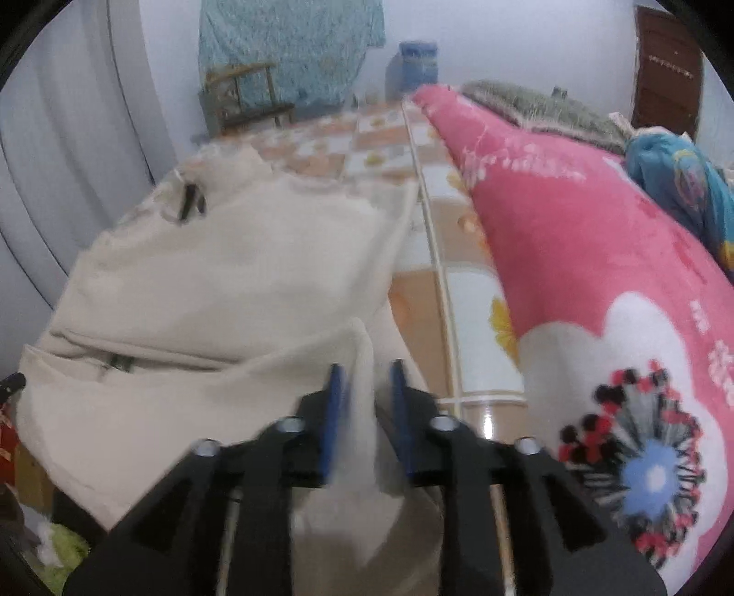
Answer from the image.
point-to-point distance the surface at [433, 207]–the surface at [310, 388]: 19.5 centimetres.
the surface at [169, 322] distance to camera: 16.5 centimetres.
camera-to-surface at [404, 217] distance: 22.1 centimetres.
